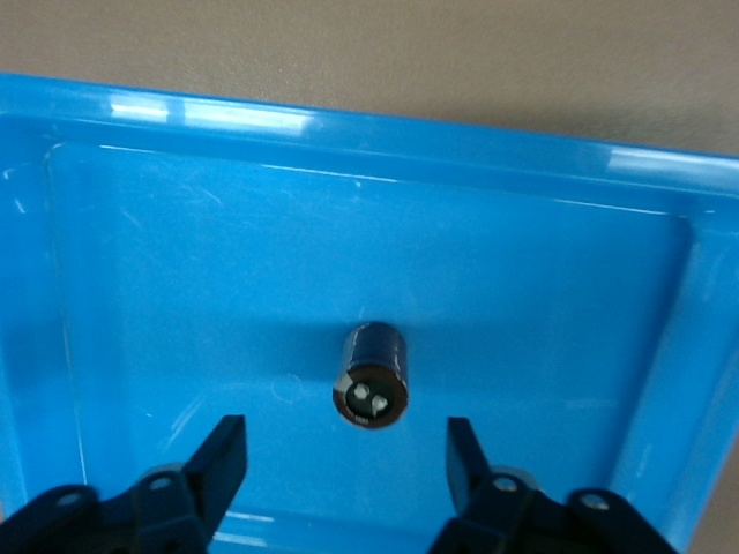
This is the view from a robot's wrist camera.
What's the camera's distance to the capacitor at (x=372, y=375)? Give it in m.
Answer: about 0.171 meters
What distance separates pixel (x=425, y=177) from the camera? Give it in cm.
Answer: about 18.4 centimeters
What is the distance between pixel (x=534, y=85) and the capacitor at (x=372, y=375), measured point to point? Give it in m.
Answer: about 0.129 meters
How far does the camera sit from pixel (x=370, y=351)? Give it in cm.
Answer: about 18.3 centimeters
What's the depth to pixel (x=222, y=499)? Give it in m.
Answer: about 0.132 meters
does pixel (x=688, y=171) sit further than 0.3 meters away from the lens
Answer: no
